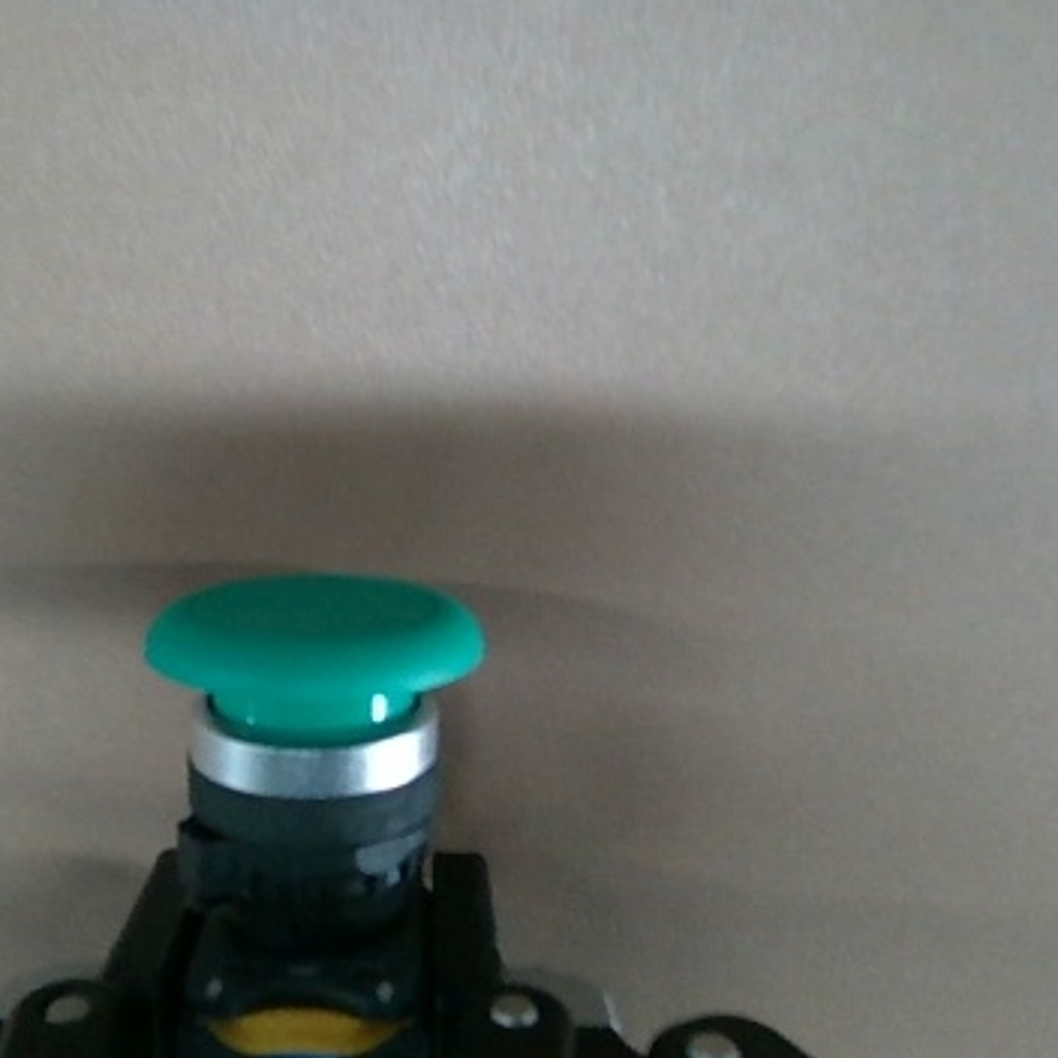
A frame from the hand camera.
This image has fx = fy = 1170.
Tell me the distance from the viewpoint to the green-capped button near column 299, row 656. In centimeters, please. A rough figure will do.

14 centimeters.

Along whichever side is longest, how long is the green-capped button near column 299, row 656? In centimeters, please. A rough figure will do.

4 centimeters.

